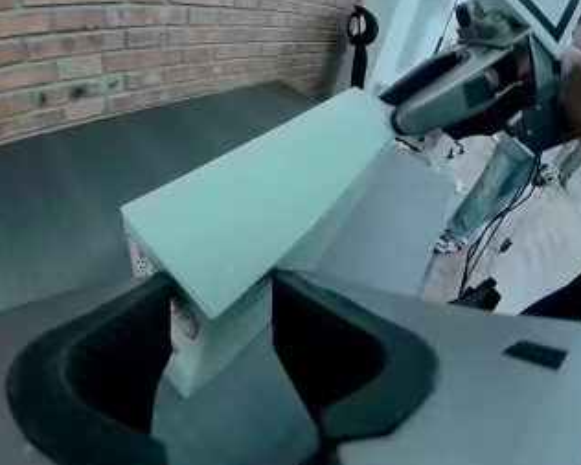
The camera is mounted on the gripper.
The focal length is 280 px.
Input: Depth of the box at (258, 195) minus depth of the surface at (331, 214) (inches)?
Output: -0.8 in.
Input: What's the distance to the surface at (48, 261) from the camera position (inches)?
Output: 13.6 in.
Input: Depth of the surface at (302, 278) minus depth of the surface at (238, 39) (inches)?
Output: -25.8 in.
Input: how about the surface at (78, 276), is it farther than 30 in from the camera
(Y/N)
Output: N.
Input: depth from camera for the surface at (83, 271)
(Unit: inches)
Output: 14.4 in.
